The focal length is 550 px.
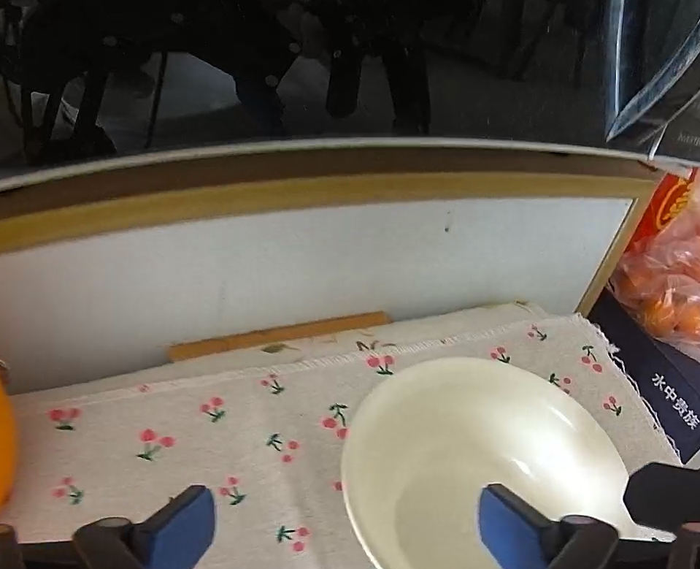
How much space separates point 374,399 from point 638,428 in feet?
0.509

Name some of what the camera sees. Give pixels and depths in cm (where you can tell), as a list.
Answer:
- cream bowl [466,485]
- cherry-print cloth [233,456]: 20.6 cm

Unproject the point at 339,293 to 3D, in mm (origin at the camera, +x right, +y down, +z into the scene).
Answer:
(-5, 5, 273)

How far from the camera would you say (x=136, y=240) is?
212 millimetres

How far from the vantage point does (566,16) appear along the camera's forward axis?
0.169 m

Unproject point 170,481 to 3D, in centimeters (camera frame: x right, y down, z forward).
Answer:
(-7.0, 7.5, 19.2)

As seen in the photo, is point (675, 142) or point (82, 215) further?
point (675, 142)

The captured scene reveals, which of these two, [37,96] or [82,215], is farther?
[82,215]

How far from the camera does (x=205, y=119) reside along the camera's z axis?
0.147 meters

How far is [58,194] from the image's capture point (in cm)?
19.6

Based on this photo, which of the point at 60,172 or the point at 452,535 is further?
the point at 452,535

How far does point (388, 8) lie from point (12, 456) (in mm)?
195

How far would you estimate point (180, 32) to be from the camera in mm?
129

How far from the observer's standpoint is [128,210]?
7.99 inches

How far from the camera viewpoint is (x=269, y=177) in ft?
0.734

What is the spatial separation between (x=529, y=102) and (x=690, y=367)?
0.359 m

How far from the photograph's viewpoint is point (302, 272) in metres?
0.256

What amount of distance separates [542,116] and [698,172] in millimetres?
342
